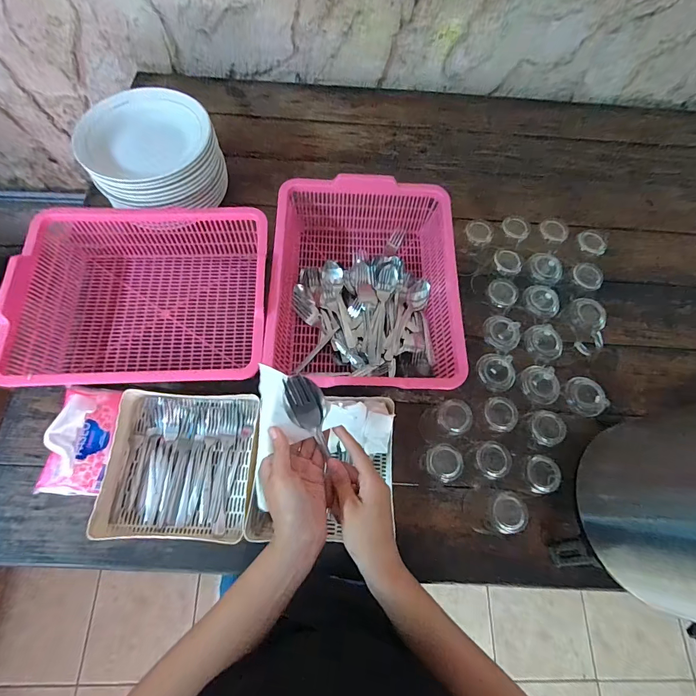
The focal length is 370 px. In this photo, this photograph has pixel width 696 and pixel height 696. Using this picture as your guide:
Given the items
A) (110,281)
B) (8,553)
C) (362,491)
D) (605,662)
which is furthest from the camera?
(605,662)

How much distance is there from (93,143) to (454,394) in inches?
30.51

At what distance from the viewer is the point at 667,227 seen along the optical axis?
0.800m

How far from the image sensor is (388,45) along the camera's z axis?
0.871m

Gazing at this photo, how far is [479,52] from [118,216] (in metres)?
0.883

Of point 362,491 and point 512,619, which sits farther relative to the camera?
point 512,619

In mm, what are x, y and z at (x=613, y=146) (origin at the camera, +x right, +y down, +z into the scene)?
(633, -479, 884)

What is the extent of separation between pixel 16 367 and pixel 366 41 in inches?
38.29

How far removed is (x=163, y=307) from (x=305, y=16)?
28.47 inches

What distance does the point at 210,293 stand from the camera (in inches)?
27.73

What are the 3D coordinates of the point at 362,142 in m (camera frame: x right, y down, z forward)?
(0.035, -0.478, 0.864)

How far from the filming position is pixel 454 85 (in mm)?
947

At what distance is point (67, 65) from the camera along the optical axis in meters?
0.960

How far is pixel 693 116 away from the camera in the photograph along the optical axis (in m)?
0.896

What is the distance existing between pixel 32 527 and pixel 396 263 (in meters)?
0.720

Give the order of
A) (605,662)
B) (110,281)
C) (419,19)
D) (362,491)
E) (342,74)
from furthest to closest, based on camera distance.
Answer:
(605,662) → (342,74) → (419,19) → (110,281) → (362,491)

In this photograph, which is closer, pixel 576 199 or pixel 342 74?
pixel 576 199

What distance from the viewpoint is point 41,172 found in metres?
1.292

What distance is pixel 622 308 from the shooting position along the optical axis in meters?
0.738

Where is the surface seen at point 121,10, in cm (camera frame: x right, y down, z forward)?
(-51.0, -76.0, 83.7)

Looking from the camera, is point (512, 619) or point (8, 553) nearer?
point (8, 553)

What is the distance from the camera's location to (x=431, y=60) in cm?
90.0

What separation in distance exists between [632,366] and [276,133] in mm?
871
